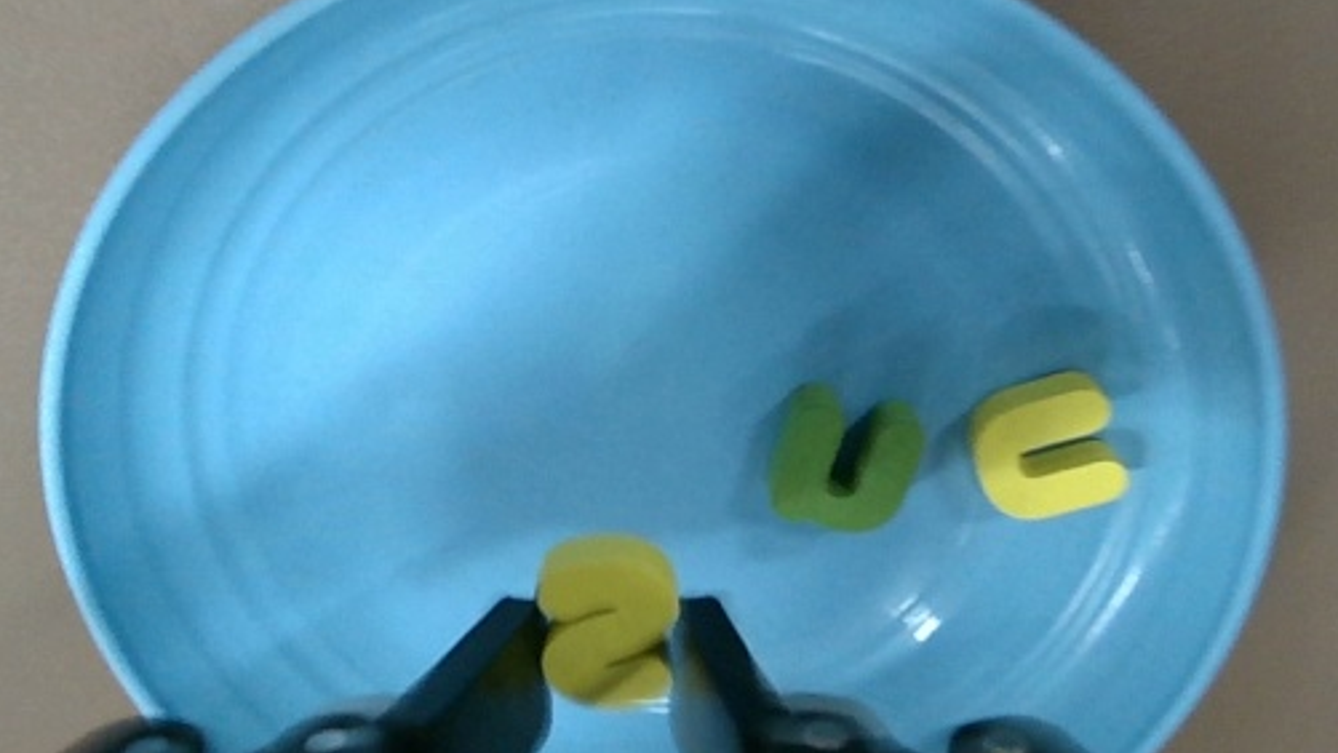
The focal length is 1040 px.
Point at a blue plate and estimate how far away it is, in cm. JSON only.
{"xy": [463, 279], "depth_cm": 17.2}
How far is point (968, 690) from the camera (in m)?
0.198
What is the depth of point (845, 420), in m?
0.181
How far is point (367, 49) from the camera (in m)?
0.150
